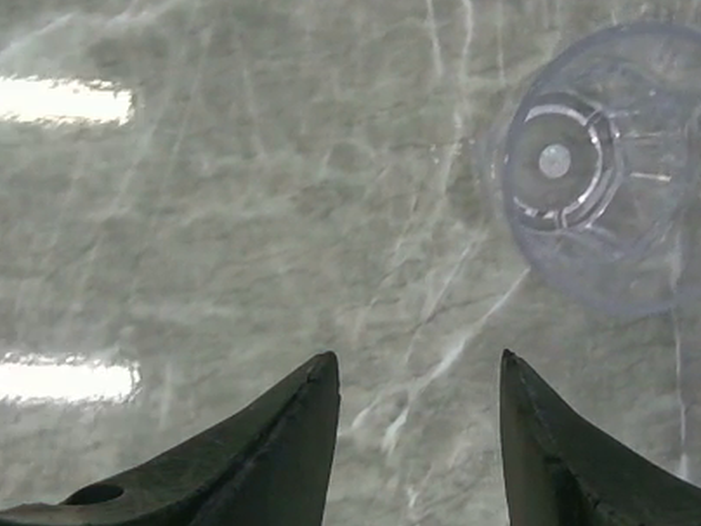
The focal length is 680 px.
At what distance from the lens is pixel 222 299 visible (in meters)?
0.281

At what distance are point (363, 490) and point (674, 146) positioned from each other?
200mm

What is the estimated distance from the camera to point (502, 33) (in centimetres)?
26.5

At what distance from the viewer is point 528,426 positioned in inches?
3.84

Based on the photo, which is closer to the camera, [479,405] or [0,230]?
[0,230]

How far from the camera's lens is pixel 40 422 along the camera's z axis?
0.287 meters

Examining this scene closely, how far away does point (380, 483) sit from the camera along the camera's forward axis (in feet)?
0.979

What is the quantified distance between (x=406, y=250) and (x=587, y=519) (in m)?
0.220

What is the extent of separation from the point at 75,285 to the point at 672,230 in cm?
24.6

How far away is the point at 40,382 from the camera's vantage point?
0.284 metres

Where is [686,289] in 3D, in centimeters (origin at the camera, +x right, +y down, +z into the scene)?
(15.0, 1.1, 28.8)

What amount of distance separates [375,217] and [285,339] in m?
0.062

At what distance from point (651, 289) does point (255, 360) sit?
0.173 meters

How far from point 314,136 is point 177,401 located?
4.78 inches

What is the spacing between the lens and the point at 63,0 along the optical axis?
259 mm

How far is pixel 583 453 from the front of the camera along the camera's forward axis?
3.38 inches

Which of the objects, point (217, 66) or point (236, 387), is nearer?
point (217, 66)

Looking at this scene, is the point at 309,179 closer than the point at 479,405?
Yes

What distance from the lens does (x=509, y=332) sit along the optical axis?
0.288 meters

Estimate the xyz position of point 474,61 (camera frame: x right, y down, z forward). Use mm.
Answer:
(49, -79, 267)

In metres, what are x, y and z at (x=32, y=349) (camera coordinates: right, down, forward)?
(-0.123, 0.034, 0.282)
